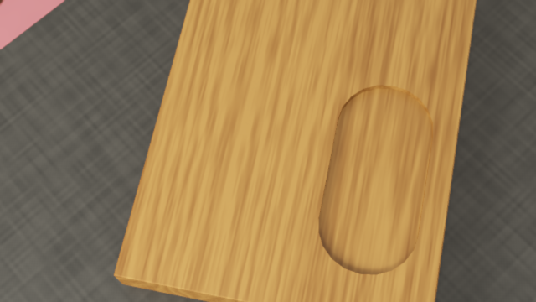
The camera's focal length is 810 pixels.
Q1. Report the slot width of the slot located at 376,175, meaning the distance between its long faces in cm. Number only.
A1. 4.3

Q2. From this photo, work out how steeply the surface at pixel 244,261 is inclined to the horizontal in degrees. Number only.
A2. 0

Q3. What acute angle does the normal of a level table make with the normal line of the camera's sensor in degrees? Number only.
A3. 21

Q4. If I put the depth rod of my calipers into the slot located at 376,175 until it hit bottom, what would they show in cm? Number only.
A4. 0.4

